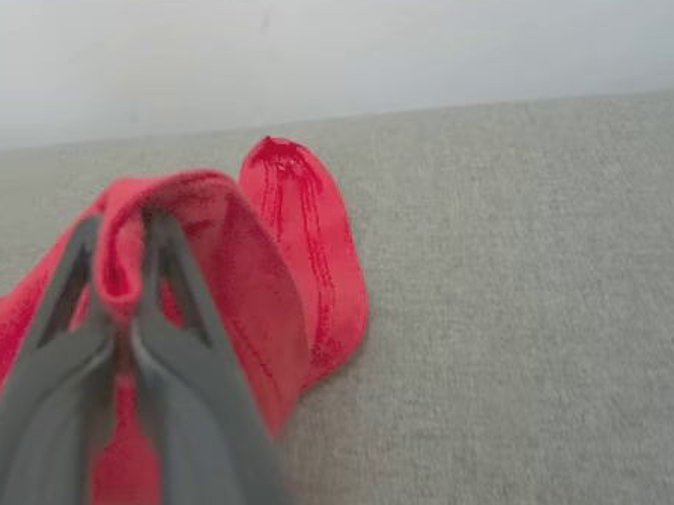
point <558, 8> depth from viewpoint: 501 millimetres.
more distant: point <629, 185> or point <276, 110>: Point <276, 110>.
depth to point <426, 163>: 352 millimetres.
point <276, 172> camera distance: 333 millimetres.
